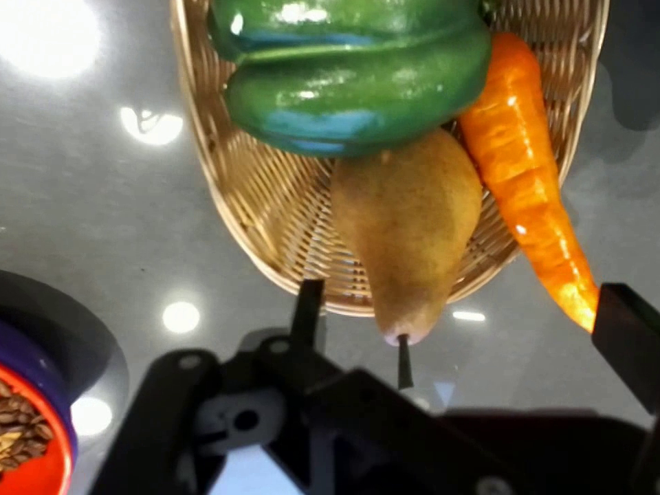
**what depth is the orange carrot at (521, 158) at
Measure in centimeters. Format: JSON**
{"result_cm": 18.7}

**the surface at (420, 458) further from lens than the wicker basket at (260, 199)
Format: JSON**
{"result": false}

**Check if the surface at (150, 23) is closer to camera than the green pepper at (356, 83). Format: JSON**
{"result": false}

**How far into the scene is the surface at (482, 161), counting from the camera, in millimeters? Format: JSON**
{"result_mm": 195}

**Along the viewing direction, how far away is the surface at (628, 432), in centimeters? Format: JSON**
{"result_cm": 8.9}

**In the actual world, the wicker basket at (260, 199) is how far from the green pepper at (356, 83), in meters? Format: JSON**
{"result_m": 0.082}

